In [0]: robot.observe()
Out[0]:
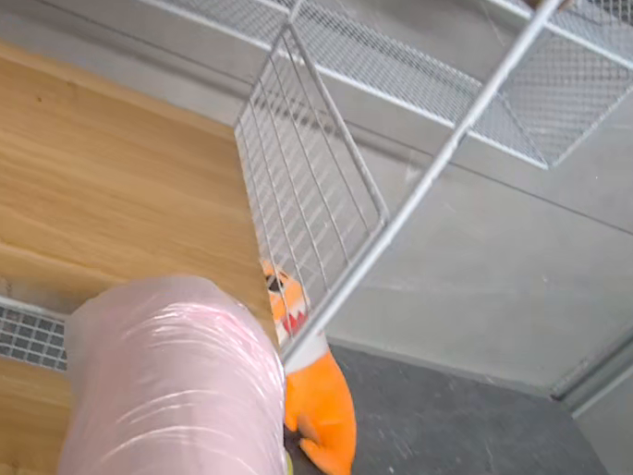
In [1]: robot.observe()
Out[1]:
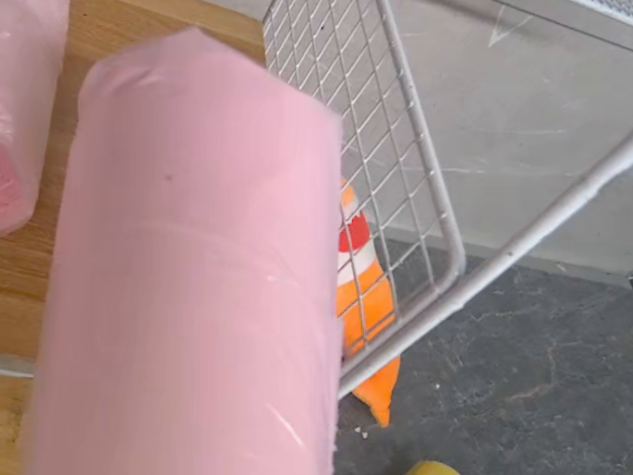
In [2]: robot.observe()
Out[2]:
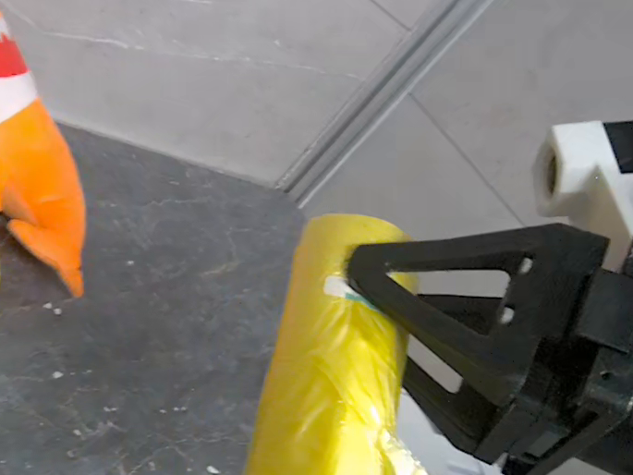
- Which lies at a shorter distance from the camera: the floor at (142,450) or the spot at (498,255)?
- The spot at (498,255)
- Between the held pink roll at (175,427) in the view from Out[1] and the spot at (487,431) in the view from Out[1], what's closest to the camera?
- The held pink roll at (175,427) in the view from Out[1]
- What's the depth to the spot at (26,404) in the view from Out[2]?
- 318 mm
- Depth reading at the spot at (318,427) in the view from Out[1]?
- 83 mm
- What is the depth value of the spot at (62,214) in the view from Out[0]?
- 250 mm
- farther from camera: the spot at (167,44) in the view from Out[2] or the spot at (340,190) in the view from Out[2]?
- The spot at (340,190) in the view from Out[2]
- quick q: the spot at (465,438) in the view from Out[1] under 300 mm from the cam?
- Nope
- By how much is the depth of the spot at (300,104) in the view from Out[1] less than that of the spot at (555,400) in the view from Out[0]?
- 853 mm
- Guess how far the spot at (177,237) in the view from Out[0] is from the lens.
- 278 mm
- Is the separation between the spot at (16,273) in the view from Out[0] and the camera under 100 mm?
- Nope
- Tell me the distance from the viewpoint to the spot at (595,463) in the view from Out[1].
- 663 mm
